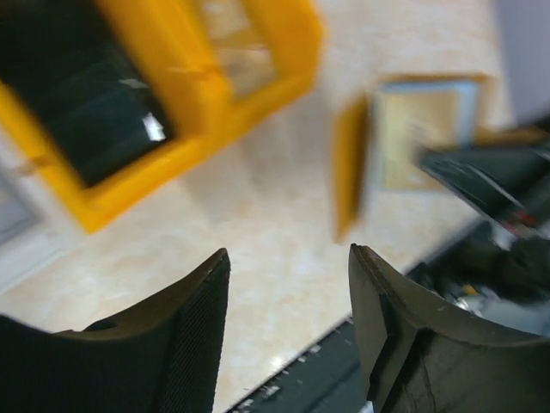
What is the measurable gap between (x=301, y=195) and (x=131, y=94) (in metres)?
0.191

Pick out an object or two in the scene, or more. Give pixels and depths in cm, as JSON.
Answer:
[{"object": "holder", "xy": [350, 163], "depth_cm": 24.3}]

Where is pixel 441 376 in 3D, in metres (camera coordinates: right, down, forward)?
(0.027, 0.028, 0.059)

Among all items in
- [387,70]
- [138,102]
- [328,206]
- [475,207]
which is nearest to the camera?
[475,207]

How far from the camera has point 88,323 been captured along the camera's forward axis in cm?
29.6

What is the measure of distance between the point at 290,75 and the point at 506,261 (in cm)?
36.5

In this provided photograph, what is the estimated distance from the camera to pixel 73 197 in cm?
24.3

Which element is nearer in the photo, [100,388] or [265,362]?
[100,388]

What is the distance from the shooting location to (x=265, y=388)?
0.385 metres

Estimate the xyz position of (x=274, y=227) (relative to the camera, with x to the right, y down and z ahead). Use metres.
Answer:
(0.000, 0.022, 0.385)

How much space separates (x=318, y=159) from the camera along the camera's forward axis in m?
0.411

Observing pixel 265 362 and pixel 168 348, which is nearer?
pixel 168 348

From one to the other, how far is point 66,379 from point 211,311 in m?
0.064

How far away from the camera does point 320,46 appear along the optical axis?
320mm

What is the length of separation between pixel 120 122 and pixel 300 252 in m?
0.216

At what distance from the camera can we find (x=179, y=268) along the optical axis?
0.335 m

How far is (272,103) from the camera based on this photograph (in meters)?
0.335

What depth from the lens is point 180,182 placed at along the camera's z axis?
13.06 inches
